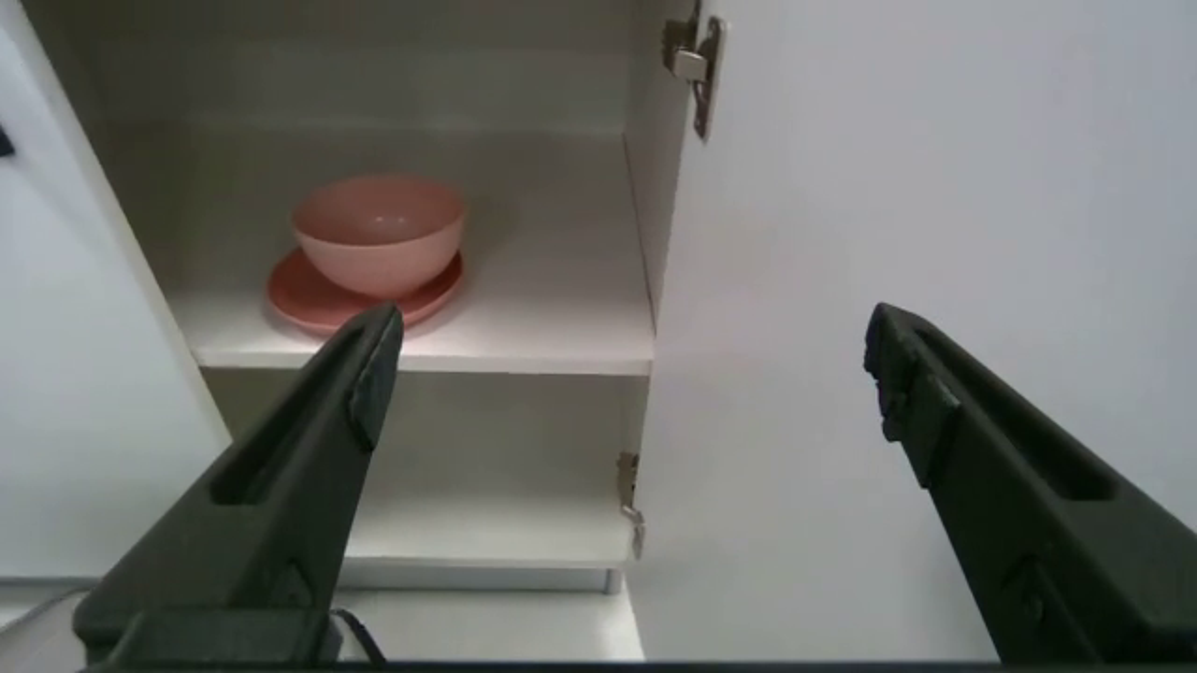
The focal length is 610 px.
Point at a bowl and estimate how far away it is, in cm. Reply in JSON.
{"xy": [380, 223], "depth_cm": 55.7}
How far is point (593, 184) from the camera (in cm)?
65.2
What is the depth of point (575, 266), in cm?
55.4
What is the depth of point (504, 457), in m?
0.727
